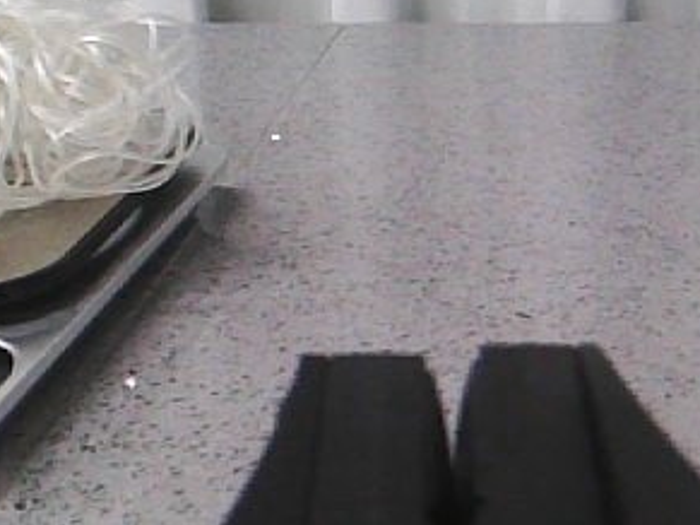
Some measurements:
**i need the depth for the spot at (412, 145)
A) 14 inches
B) 30 inches
C) 21 inches**
C

**The spot at (193, 514): more than 6 inches from the lens or not?
A) No
B) Yes**
B

**Camera distance of the spot at (133, 437)?
A) 13 inches
B) 60 inches
C) 28 inches**
A

**what is distance of the spot at (95, 208) to the camera
A) 56 inches
B) 108 inches
C) 29 inches
D) 15 inches**
D

**What is the depth value of the spot at (80, 232)?
A) 1 inch
B) 7 inches
C) 15 inches
D) 3 inches**
C

**What depth does the camera see the spot at (164, 189) at?
A) 6 inches
B) 10 inches
C) 29 inches
D) 17 inches**
D

**Compute the depth of the spot at (422, 196) in camera coordinates.
A) 75 inches
B) 18 inches
C) 37 inches**
B

